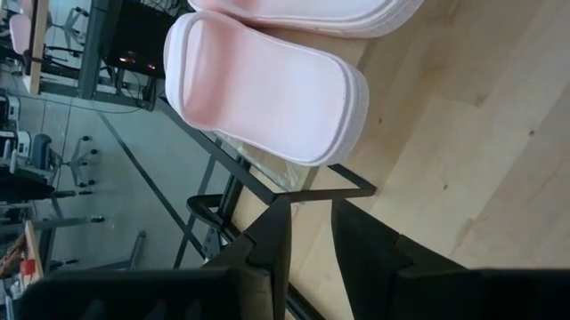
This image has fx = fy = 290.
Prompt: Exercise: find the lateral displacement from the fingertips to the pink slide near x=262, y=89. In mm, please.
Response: Maybe 30 mm to the left.

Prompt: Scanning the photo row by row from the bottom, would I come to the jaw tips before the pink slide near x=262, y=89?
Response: Yes.

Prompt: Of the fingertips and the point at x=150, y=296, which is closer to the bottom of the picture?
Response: The point at x=150, y=296 is nearer the bottom of the picture than the fingertips.

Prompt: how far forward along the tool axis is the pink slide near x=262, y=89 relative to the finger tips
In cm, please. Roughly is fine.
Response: About 13 cm.

